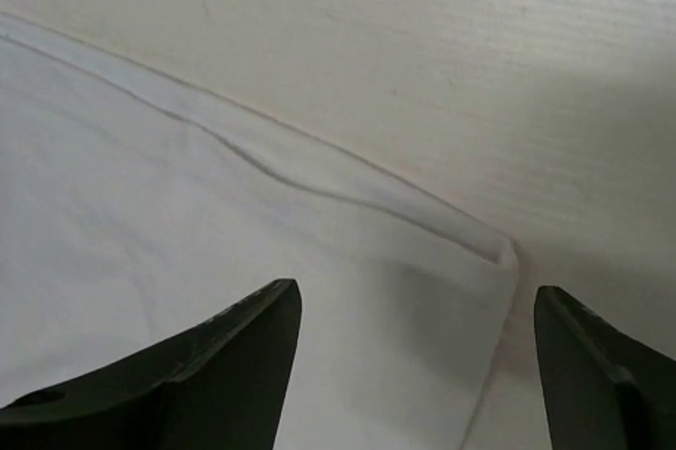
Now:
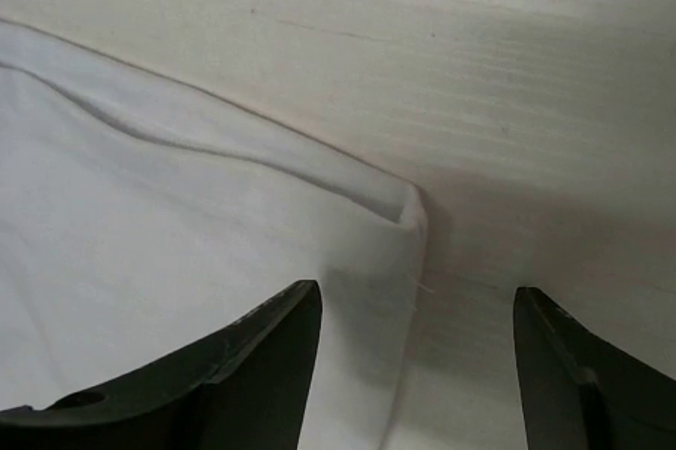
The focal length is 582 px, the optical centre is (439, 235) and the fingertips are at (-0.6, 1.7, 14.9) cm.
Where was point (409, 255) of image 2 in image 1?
[501, 291]
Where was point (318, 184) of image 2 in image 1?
[431, 230]
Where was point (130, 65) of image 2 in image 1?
[286, 126]
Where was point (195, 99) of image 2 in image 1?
[336, 156]
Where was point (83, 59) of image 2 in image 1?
[248, 119]
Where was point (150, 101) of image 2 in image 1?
[297, 155]
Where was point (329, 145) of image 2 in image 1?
[443, 200]
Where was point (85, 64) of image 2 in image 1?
[249, 122]
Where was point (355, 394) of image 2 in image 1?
[432, 416]
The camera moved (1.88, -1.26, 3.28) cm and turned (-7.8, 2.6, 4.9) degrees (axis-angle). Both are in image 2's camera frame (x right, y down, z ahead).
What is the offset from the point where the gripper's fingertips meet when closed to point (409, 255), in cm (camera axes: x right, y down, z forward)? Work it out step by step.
Match in image 1: (501, 291)
Lens distortion: small
Without the rotation = (501, 291) rotated by (7.8, -2.6, -4.9) degrees = (475, 207)
Parallax in x = 475 - 409 = 66 px
Pixels from centre = 475 - 439 = 36 px
Depth = (focal length * move right - pixels from centre * move ahead) / parallax = (582 * 1.88 - 36 * 3.28) / 66 = (1094.16 - 118.08) / 66 = 976.08 / 66 = 14.8 cm
Right of the camera = (x - centre x) * depth / focal length = (409 - 439) * 14.8 / 582 = -0.8 cm
Down from the camera = (y - centre y) * depth / focal length = (255 - 235) * 14.8 / 582 = 0.5 cm
From the fingertips = (right, down, depth) - fingertips = (-0.8, 0.5, 14.8) - (-0.6, 1.7, 14.9) = (-0.2, -1.2, -0.1) cm
Is that point where the fingertips would close? maybe
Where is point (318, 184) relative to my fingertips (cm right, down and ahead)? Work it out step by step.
Match in image 1: (431, 230)
Lens distortion: small
Without the rotation = (431, 230) rotated by (7.8, -2.6, -4.9) degrees = (400, 152)
Parallax in x = 400 - 318 = 82 px
Pixels from centre = 400 - 439 = -39 px
Depth = (focal length * move right - pixels from centre * move ahead) / parallax = (582 * 1.88 - (-39) * 3.28) / 82 = (1094.16 - (-127.92)) / 82 = 1222.08 / 82 = 14.9 cm
Right of the camera = (x - centre x) * depth / focal length = (318 - 439) * 14.9 / 582 = -3.1 cm
Down from the camera = (y - centre y) * depth / focal length = (184 - 235) * 14.9 / 582 = -1.3 cm
From the fingertips = (right, down, depth) - fingertips = (-3.1, -1.3, 14.9) - (-0.6, 1.7, 14.9) = (-2.5, -3.0, 0.0) cm
Is that point where the fingertips would close? no
